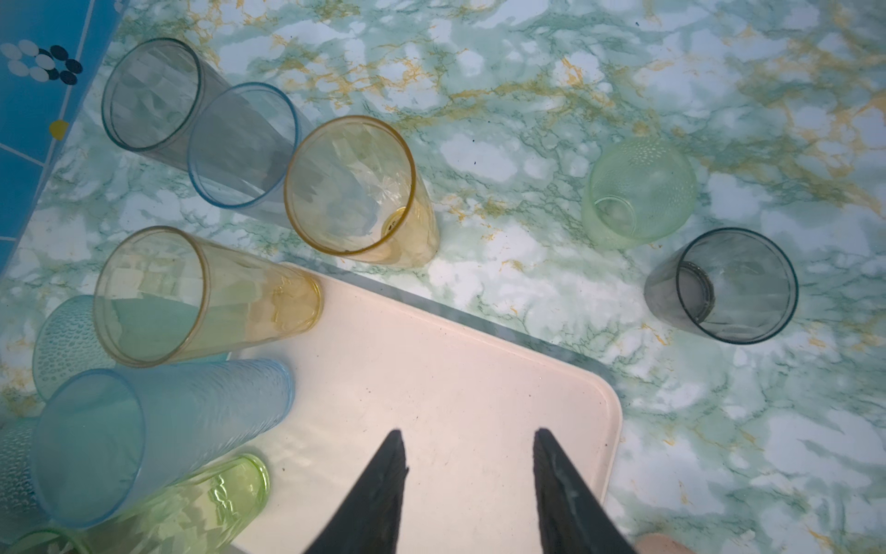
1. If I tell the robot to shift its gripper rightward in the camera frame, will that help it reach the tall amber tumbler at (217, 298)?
no
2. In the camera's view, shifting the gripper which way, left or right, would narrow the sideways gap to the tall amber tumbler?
left
